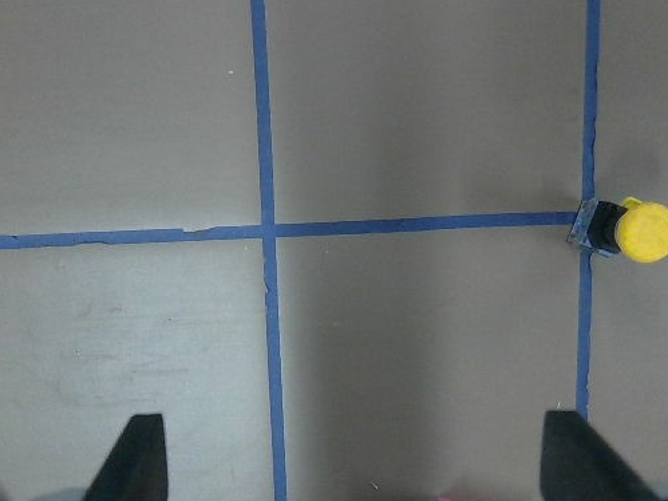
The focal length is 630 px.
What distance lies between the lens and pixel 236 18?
0.44 m

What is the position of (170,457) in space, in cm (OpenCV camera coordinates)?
(-12.7, 16.1, 47.8)

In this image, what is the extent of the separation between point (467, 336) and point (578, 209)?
125 mm

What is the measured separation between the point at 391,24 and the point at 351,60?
0.123 ft

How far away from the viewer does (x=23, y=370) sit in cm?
46.3

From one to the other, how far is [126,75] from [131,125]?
0.113 feet

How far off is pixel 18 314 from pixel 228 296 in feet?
0.52

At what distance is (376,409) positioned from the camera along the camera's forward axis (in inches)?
19.02

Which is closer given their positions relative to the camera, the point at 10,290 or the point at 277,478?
the point at 10,290

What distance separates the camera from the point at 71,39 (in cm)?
43.8

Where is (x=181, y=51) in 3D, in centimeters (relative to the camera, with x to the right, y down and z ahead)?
(-10.8, -14.0, 44.3)

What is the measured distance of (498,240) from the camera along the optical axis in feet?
1.55

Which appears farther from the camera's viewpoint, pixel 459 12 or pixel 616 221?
pixel 459 12

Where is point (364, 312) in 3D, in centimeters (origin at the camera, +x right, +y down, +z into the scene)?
(2.3, 4.7, 47.4)

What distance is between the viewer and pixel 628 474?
0.375 feet

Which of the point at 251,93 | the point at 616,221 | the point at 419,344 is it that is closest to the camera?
the point at 616,221

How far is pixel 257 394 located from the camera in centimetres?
47.6

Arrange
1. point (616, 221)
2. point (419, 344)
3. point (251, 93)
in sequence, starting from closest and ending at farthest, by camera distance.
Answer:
1. point (616, 221)
2. point (251, 93)
3. point (419, 344)

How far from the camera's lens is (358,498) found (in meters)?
0.49

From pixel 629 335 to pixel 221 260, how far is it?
1.040 ft

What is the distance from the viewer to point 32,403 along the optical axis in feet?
1.53

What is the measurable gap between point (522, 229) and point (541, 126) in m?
0.08

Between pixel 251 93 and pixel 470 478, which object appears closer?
pixel 251 93
